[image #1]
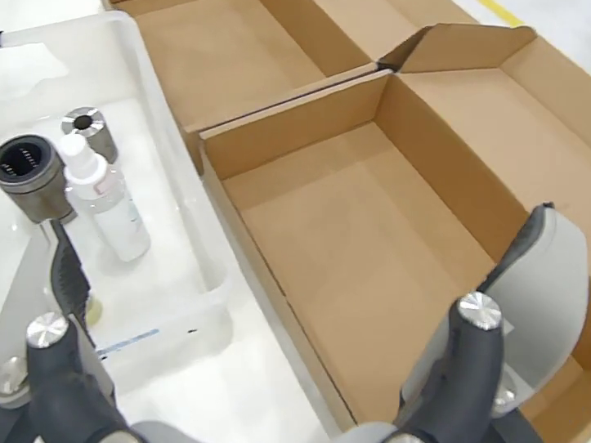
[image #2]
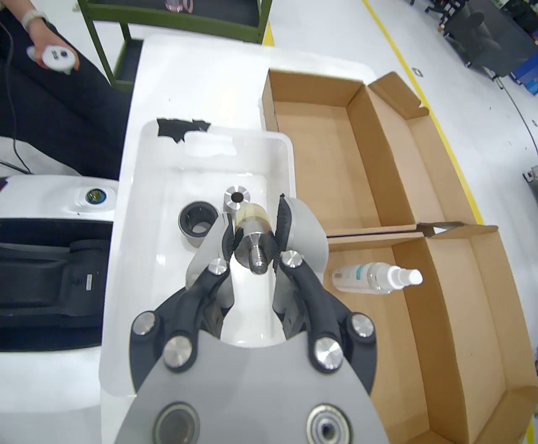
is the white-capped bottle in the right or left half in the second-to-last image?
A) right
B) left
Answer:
B
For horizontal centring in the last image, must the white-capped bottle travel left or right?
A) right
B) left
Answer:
B
